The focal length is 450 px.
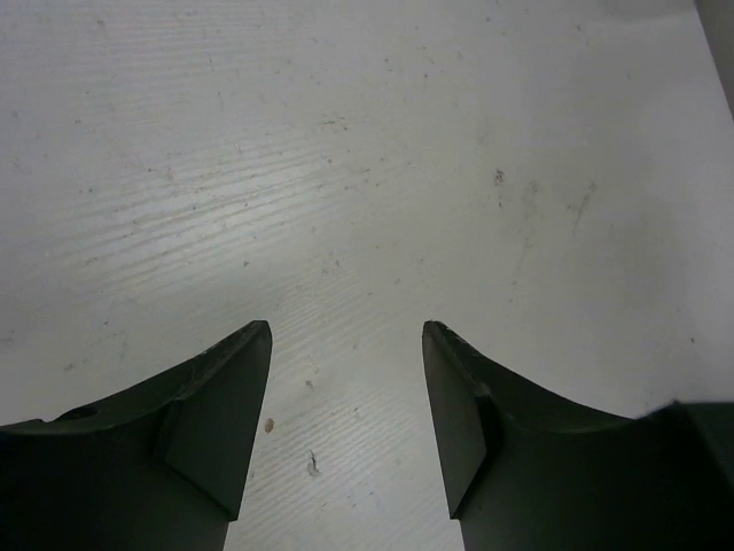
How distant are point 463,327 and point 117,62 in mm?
206

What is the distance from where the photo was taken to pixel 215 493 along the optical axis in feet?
0.317

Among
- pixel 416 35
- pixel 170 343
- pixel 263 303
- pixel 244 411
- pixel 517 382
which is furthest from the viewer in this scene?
pixel 416 35

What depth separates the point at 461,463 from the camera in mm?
97

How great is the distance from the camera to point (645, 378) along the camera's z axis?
1.090 feet

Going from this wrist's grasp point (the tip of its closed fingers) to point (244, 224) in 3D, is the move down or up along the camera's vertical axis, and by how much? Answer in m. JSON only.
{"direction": "up", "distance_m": 0.042}

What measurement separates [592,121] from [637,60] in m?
0.107

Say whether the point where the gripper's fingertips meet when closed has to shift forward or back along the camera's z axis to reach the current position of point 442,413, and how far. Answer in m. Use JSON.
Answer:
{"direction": "back", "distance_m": 0.031}

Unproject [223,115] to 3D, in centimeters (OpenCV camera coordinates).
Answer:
(-6.0, -7.4, 19.7)

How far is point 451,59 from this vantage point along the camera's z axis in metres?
0.272

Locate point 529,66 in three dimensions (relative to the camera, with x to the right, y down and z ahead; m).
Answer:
(0.119, -0.151, 0.310)

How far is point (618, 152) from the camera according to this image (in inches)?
13.91

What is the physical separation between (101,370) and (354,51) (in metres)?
0.195

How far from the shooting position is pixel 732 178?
1.488ft

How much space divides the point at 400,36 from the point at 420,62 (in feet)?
0.059

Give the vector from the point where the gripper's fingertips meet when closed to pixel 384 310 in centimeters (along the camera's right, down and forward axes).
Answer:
(1.8, -0.2, 7.6)

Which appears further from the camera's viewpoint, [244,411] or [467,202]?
[467,202]

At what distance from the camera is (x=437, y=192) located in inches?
9.96

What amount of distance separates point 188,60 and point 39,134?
68mm

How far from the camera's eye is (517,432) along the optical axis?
62 mm

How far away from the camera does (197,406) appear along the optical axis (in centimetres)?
8.7

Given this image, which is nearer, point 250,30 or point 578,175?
point 250,30

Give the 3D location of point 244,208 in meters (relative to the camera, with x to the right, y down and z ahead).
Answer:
(-0.050, -0.032, 0.197)

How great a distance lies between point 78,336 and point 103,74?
103 mm

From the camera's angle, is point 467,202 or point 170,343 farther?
point 467,202

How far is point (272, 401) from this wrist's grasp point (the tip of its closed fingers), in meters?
0.064

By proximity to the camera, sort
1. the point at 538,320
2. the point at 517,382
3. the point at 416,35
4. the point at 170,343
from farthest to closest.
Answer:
the point at 538,320, the point at 416,35, the point at 170,343, the point at 517,382
